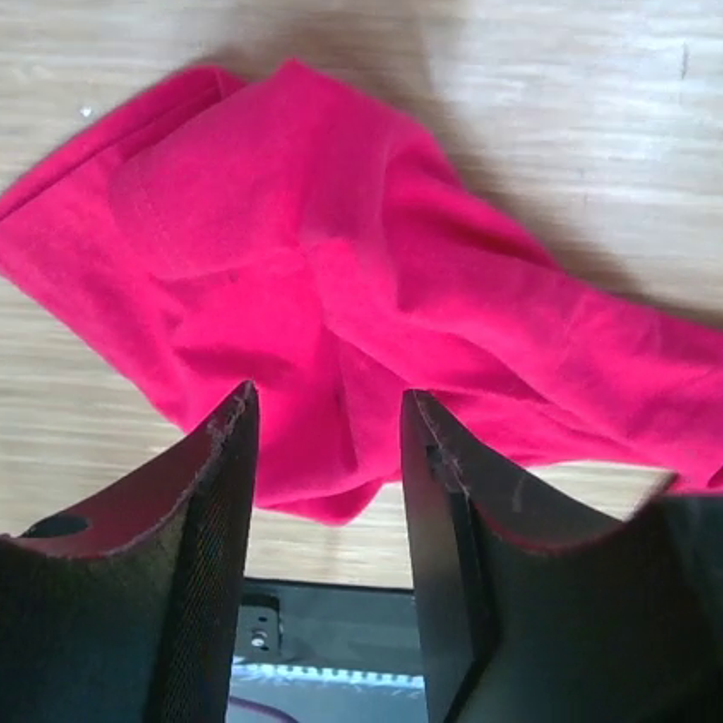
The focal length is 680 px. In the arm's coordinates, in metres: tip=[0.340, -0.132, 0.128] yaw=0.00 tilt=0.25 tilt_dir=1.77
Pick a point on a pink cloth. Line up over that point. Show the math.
Pink cloth: at (276, 233)
Spot straight below the gripper: (352, 176)
Error right in the picture ≈ -0.021 m
Error up in the picture ≈ 0.001 m
Picture right, in the arm's axes = (cos(yaw), sin(yaw)) = (cos(0.00), sin(0.00)) = (1.000, 0.000)
Picture up, in the arm's axes = (-sin(yaw), cos(yaw)) = (0.000, 1.000)
Move = error right × picture right + error up × picture up = -0.021 × (1.000, 0.000) + 0.001 × (0.000, 1.000) = (-0.021, 0.001) m
New position = tip + move = (0.340, -0.132) + (-0.021, 0.001) = (0.319, -0.131) m
Distance to move = √((-0.021)² + 0.001²) = 0.021 m
Lined up to begin with (within 0.02 m)? 0.021 ≥ 0.02, so no
